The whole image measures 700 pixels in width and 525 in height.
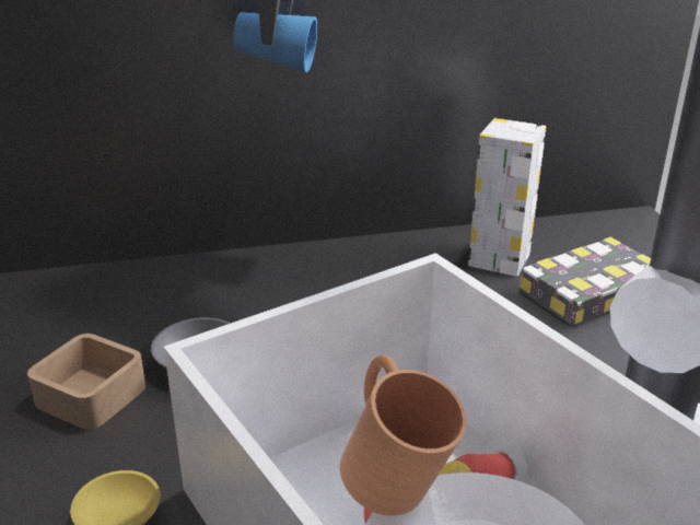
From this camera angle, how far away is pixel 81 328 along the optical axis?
1025mm

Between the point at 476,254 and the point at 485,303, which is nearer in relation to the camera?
the point at 485,303

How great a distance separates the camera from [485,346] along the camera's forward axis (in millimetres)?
800

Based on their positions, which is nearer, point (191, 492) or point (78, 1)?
point (191, 492)

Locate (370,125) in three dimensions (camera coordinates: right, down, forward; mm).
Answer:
(29, -196, 1157)

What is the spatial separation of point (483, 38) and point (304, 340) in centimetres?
57.2

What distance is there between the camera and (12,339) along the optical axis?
3.294ft

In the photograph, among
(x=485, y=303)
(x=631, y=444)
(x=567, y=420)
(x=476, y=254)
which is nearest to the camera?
(x=631, y=444)

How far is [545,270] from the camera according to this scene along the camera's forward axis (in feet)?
3.536

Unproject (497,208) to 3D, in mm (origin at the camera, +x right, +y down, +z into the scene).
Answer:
(200, -73, 1102)

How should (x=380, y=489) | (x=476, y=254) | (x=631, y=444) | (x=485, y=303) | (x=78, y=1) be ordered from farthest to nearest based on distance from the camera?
(x=476, y=254), (x=78, y=1), (x=485, y=303), (x=631, y=444), (x=380, y=489)

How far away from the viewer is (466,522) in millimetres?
636

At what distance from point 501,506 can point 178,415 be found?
11.43 inches

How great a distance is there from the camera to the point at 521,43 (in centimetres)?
114.7

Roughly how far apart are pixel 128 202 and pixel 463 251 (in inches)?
19.15

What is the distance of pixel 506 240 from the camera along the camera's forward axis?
43.99 inches

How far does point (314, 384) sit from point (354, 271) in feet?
1.170

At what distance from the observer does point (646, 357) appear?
0.746 meters

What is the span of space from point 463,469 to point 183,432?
254 millimetres

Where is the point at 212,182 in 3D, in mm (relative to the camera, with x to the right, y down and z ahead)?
(-194, -114, 1147)

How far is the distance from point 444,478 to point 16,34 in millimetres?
745

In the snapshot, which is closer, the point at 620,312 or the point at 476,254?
the point at 620,312

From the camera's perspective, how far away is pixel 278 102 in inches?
43.73
